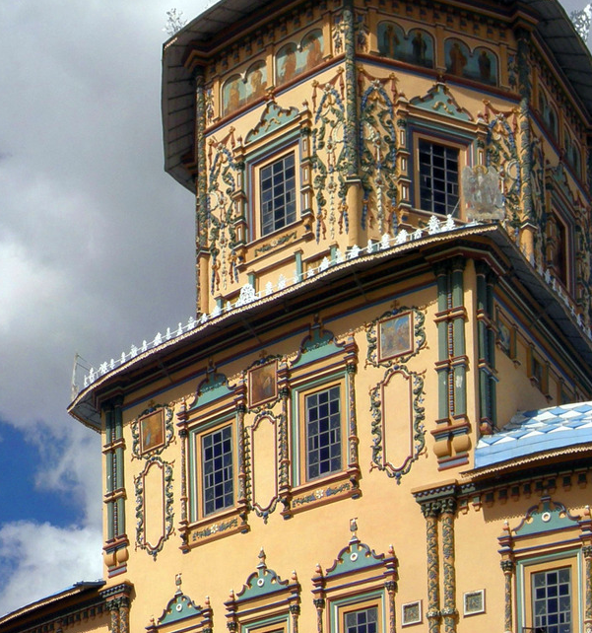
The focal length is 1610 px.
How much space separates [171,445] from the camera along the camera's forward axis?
3378 centimetres

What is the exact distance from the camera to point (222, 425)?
107 feet

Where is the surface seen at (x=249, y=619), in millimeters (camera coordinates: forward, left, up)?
(30713, 872, -5768)

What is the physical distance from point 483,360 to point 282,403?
468 cm

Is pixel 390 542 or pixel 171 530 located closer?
pixel 390 542

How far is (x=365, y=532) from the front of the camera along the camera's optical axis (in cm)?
2863

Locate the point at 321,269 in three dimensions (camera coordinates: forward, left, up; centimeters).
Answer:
(3013, -49, 88)

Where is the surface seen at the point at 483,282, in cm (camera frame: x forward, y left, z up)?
(2835, -332, 61)

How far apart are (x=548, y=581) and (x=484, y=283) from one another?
547cm

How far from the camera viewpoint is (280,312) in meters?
31.2

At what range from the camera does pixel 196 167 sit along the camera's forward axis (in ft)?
125

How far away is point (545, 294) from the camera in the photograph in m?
30.9

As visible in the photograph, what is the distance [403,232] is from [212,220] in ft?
20.2

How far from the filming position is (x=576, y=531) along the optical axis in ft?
85.0

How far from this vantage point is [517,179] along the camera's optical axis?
33.8 m

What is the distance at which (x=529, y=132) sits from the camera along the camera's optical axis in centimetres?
3426

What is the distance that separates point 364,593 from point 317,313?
18.0ft

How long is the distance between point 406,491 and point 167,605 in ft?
23.5

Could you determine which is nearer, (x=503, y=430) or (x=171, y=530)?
(x=503, y=430)

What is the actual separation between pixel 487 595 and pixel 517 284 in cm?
649
